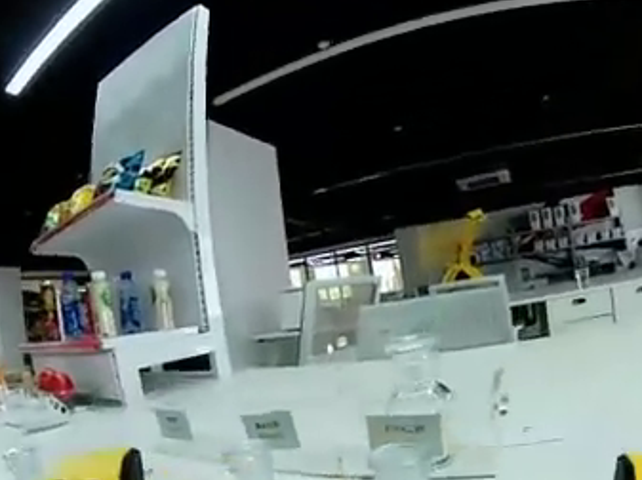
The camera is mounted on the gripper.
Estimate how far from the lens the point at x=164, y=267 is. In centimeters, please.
122.4 centimeters
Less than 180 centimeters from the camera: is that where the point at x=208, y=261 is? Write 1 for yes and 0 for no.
1
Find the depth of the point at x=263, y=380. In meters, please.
1.038 meters
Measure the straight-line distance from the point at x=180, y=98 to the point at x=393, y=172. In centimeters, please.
396.0 centimeters
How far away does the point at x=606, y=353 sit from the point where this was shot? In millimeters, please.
597 millimeters
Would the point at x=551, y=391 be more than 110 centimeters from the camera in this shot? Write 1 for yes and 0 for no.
0
